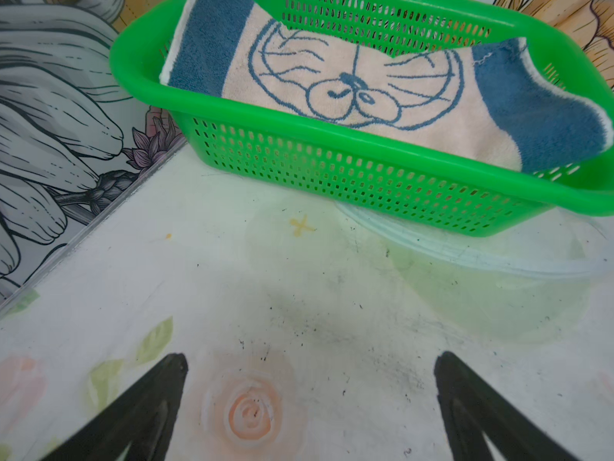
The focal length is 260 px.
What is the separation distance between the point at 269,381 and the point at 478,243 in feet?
0.687

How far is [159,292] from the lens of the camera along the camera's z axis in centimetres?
19.7

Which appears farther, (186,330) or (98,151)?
(98,151)

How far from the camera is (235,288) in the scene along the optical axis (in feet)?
0.661

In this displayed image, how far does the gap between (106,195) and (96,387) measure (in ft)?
0.612

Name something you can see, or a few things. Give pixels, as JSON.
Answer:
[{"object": "clear round plastic disc", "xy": [470, 259]}]

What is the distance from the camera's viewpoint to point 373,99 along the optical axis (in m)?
0.244

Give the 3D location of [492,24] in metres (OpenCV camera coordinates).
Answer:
(0.207, -0.213, 0.276)

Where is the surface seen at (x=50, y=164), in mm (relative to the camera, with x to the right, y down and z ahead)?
(-216, -52, 219)

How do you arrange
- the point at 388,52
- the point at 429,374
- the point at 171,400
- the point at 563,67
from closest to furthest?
the point at 171,400 < the point at 429,374 < the point at 563,67 < the point at 388,52

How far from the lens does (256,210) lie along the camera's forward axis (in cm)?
23.9

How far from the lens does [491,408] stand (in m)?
0.069

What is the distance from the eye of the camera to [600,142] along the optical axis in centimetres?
16.7

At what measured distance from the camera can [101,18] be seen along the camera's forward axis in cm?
20.9

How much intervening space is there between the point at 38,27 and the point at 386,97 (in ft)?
0.906

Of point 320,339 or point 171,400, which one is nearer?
point 171,400

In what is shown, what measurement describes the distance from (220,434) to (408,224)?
206 mm

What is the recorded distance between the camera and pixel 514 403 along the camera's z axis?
17.5cm
